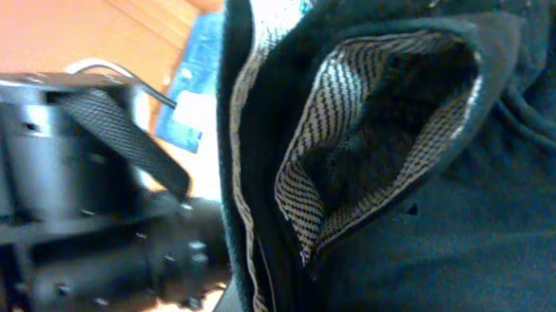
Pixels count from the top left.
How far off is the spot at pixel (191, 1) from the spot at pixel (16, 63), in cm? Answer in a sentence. Taking depth into account, the spot at pixel (16, 63) and the spot at pixel (191, 1) are 35.9 centimetres apart.
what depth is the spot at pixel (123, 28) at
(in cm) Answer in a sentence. The spot at pixel (123, 28) has a depth from the camera of 63.1 centimetres.
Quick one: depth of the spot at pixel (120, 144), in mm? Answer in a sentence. The distance from the camera to the spot at pixel (120, 144) is 129 millimetres.
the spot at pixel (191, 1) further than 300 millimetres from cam yes
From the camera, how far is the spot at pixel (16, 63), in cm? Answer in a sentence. The camera is separated from the spot at pixel (16, 63) by 54.4 centimetres.
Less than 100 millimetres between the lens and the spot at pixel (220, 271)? no
